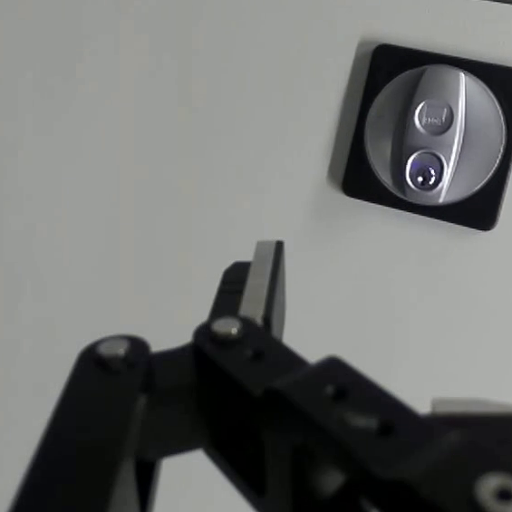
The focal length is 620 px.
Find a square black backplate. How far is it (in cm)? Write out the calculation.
Position in the image: (471, 212)
Edges: (416, 213), (455, 57)
Size in pixels = √((455 − 416)² + (213 − 57)²) = 161 px
Actual size ≈ 8.6 cm
Distance = focal length × actual size ÷ size in pixels = 620 × 8.6 ÷ 161 = 33.1 cm
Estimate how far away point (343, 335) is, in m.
0.35
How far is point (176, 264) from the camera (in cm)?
37.8
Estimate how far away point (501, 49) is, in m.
0.33
